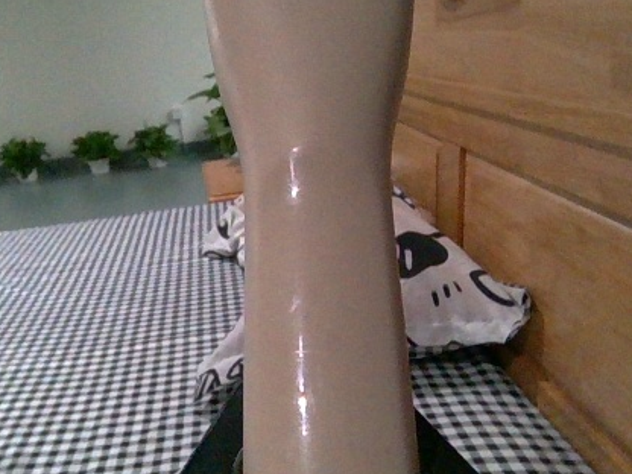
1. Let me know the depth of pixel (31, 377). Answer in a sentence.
Pixel (31, 377) has a depth from the camera of 83.3 centimetres.
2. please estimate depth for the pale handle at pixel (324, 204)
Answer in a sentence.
The pale handle at pixel (324, 204) sits 9.1 centimetres from the camera.
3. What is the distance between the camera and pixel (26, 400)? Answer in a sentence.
Seen from the camera, pixel (26, 400) lies at a depth of 77.7 centimetres.
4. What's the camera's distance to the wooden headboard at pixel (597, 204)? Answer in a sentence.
The wooden headboard at pixel (597, 204) has a depth from the camera of 58.8 centimetres.
